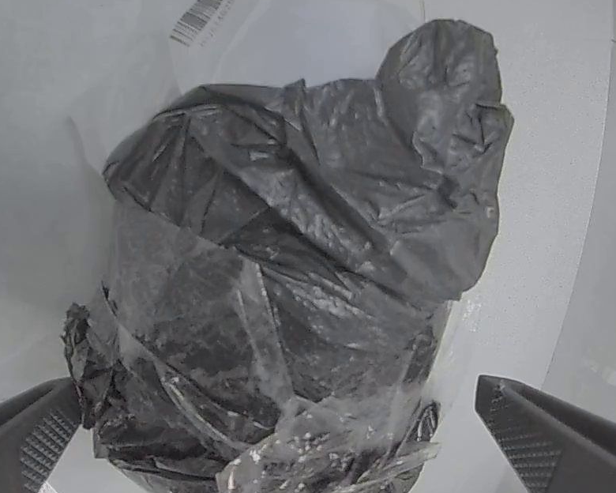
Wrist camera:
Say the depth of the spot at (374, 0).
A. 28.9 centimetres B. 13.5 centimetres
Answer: B
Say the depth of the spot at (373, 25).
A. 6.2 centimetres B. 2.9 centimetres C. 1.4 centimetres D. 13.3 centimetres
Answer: D
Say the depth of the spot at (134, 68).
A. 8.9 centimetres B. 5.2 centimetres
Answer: A
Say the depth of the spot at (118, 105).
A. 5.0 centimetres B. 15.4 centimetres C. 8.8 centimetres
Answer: C
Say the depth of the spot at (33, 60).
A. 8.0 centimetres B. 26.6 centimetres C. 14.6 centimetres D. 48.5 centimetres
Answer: A
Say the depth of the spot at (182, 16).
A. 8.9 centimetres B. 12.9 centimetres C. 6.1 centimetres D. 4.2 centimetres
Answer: A
